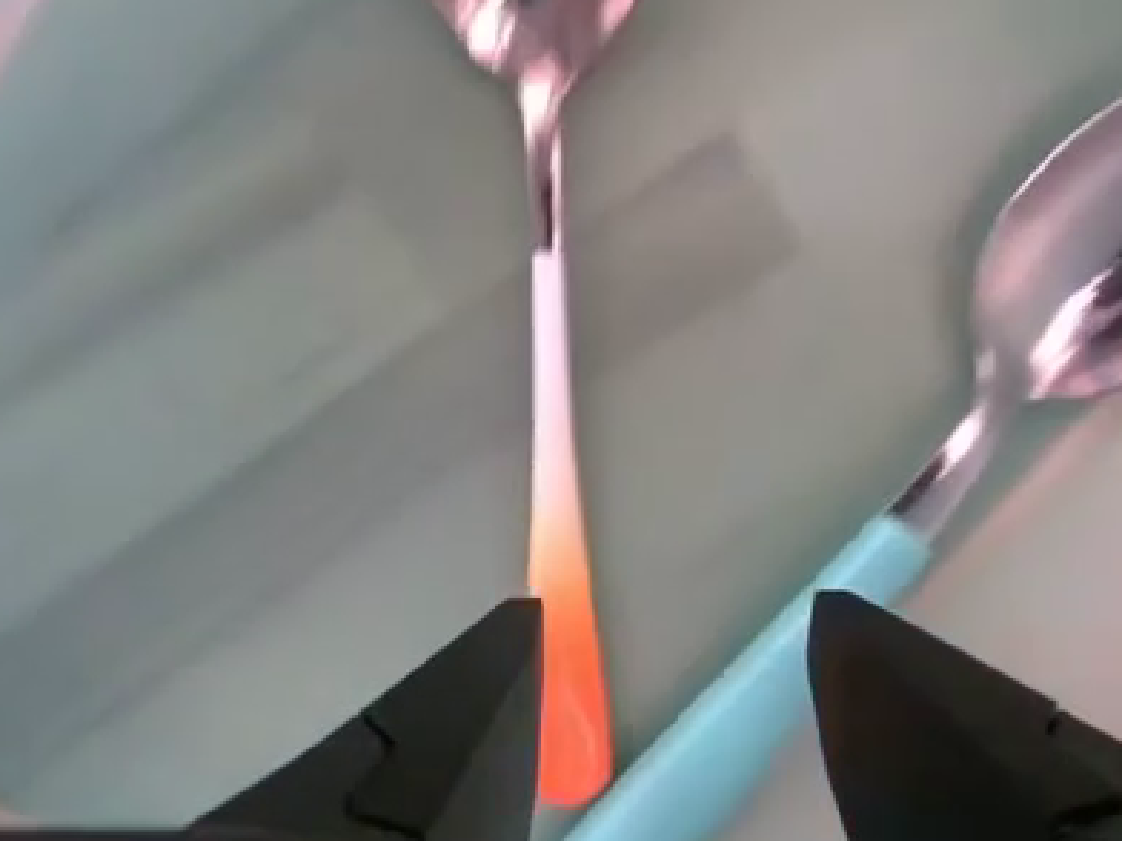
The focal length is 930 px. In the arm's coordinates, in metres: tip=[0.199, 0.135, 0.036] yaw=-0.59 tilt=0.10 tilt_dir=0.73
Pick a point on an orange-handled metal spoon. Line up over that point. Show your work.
Orange-handled metal spoon: pixel (545, 376)
Spot straight below the gripper: (648, 510)
Offset right in the image ~ -0.017 m
Offset up in the image ~ 0.024 m
Image right, in the arm's axes = (cos(yaw), sin(yaw)) = (cos(-0.59), sin(-0.59)) = (0.831, -0.556)
Image up, in the arm's axes = (-sin(yaw), cos(yaw)) = (0.556, 0.831)
Move = offset right * image right + offset up * image up = -0.017 * (0.831, -0.556) + 0.024 * (0.556, 0.831) = (-0.001, 0.029) m
Target = tip + move = (0.199, 0.135) + (-0.001, 0.029) = (0.198, 0.164) m
Length of the move = sqrt((-0.001)**2 + 0.029**2) = 0.029 m
Lined up to begin with (within 0.02 m)? 0.029 >= 0.02, so no
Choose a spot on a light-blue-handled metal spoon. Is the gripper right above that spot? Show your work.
Light-blue-handled metal spoon: pixel (1046, 321)
Spot straight below the gripper: (648, 510)
Offset right in the image ~ 0.059 m
Offset up in the image ~ 0.032 m
Image right, in the arm's axes = (cos(yaw), sin(yaw)) = (cos(-0.59), sin(-0.59)) = (0.831, -0.556)
Image up, in the arm's axes = (-sin(yaw), cos(yaw)) = (0.556, 0.831)
Move = offset right * image right + offset up * image up = 0.059 * (0.831, -0.556) + 0.032 * (0.556, 0.831) = (0.067, -0.006) m
Target = tip + move = (0.199, 0.135) + (0.067, -0.006) = (0.266, 0.129) m
Length of the move = sqrt(0.067**2 + (-0.006)**2) = 0.067 m
Lined up (within 0.02 m)? 0.067 >= 0.02, so no
